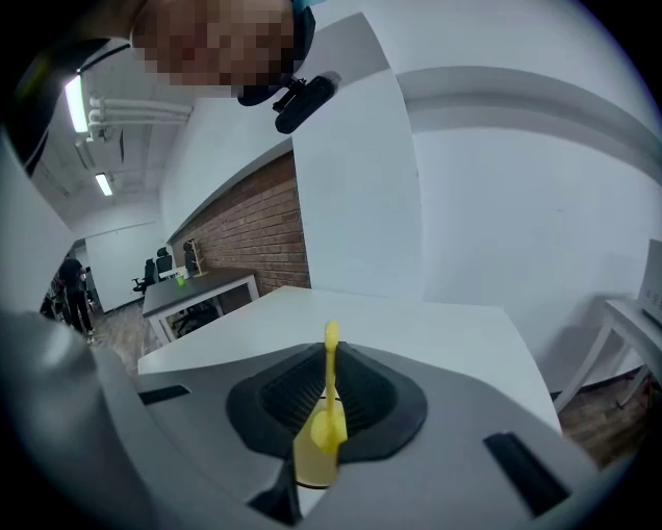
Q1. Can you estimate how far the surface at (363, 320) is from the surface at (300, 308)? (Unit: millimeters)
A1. Roughly 195 millimeters.

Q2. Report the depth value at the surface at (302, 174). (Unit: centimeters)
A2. Roughly 50.4 centimeters.

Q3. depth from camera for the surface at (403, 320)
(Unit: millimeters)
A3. Roughly 347 millimeters.

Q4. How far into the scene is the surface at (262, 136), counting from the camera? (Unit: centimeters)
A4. Roughly 60.2 centimeters.

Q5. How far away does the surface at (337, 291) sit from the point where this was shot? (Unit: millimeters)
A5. Roughly 551 millimeters.

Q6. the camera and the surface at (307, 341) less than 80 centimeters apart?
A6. Yes.

